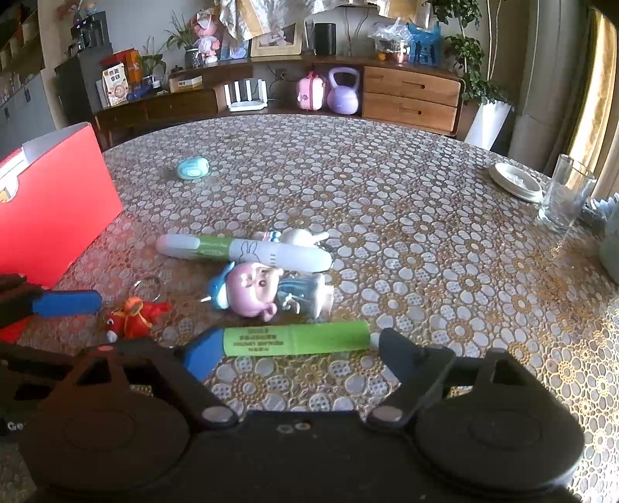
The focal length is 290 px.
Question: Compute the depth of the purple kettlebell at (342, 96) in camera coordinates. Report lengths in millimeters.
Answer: around 1303 millimeters

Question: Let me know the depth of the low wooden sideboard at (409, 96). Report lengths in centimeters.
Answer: around 120.4 centimeters

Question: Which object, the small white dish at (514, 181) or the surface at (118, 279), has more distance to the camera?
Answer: the small white dish at (514, 181)

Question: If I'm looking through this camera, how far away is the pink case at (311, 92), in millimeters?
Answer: around 1333 millimeters

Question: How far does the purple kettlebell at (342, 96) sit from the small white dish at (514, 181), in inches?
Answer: around 49.8 inches

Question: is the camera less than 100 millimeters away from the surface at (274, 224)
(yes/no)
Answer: no

